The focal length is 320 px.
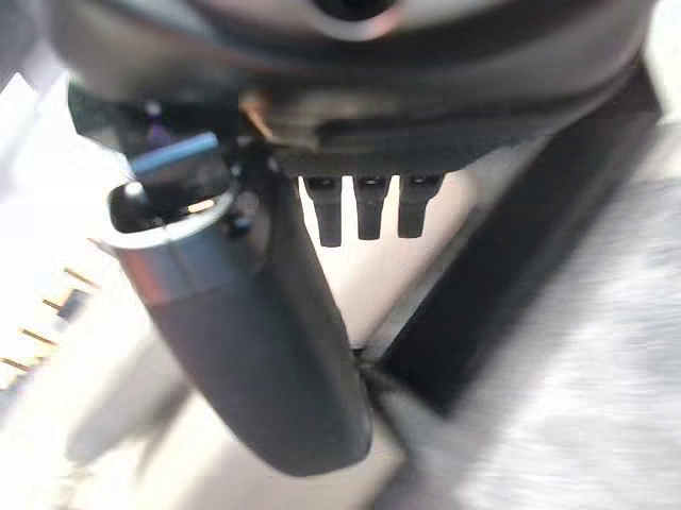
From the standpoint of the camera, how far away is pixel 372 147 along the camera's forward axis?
0.200 feet

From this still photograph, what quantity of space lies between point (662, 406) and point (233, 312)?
48.5cm

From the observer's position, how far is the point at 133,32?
39 mm

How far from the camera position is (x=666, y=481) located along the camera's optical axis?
30.6cm

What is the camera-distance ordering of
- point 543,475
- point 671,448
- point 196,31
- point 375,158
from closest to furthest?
1. point 196,31
2. point 375,158
3. point 671,448
4. point 543,475

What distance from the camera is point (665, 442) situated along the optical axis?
0.323 meters

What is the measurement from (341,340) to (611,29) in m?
0.079

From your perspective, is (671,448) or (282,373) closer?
(282,373)

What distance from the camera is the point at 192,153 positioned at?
0.162ft

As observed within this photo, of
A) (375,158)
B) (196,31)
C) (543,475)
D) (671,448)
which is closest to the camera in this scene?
(196,31)

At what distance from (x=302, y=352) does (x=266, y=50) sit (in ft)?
0.195

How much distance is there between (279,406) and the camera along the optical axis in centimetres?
8.0

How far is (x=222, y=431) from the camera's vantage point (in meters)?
0.385

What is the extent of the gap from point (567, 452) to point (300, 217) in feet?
1.609

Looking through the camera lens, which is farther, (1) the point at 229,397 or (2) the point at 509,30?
(1) the point at 229,397

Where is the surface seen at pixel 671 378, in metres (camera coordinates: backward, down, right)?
(-0.347, 0.125, 0.366)

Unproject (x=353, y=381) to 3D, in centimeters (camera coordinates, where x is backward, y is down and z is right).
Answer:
(-9.6, 3.5, 0.4)

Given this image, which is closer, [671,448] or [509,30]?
[509,30]

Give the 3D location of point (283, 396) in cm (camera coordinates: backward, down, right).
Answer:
(-7.8, 3.2, -1.4)

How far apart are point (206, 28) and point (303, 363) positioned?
65 mm

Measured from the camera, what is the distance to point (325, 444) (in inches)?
3.68

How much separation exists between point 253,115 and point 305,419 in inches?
2.85

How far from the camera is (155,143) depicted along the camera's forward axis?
50mm
